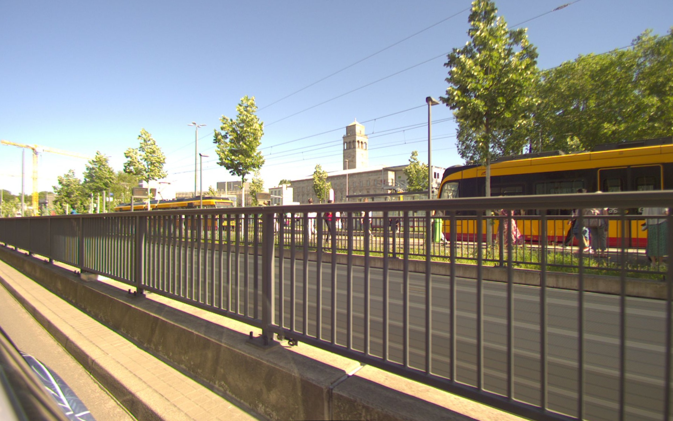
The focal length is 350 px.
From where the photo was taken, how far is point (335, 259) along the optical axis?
373 inches

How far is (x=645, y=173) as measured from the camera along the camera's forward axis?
10.2m

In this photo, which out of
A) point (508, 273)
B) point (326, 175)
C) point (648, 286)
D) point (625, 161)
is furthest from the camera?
point (326, 175)

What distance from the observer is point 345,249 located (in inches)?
461

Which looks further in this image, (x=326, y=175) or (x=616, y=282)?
(x=326, y=175)

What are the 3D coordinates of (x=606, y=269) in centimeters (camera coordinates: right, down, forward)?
(546, 115, 694)

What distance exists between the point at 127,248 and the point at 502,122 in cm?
821

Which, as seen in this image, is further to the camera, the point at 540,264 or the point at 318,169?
the point at 318,169

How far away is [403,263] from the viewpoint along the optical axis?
26.7ft

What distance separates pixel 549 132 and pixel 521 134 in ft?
14.9

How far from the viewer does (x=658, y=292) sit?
5277 mm

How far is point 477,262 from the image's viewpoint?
26.2 feet

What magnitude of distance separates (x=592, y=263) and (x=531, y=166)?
584cm

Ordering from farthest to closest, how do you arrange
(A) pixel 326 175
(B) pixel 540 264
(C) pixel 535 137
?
(C) pixel 535 137 > (A) pixel 326 175 > (B) pixel 540 264

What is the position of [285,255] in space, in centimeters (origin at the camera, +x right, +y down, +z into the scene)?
(-143, 141, 1088)

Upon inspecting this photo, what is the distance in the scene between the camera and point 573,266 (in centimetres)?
719

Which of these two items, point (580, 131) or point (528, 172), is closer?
point (528, 172)

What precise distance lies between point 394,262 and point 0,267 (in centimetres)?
1079

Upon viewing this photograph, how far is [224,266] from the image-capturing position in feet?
42.9

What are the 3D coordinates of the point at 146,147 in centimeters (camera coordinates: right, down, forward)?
(-1149, -373, 2177)

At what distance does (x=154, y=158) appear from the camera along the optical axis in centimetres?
2127

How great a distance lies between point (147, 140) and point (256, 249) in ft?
46.7

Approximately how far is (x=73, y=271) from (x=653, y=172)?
574 inches
